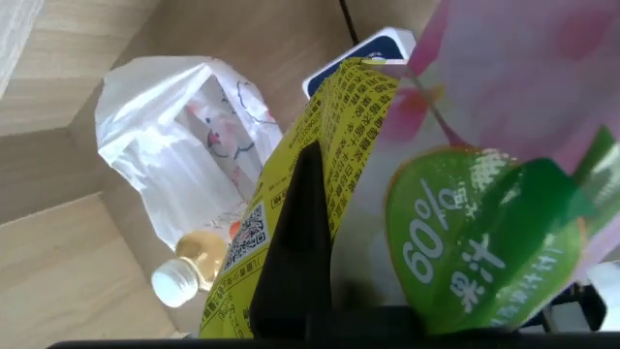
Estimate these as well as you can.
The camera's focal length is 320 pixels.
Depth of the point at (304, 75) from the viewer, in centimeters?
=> 34.3 cm
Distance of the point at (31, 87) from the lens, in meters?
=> 0.446 m
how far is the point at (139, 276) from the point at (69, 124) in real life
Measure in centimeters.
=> 32.8 cm
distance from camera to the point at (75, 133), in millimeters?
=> 610 mm
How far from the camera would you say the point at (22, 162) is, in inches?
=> 20.9 in
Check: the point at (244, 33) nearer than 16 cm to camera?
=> No
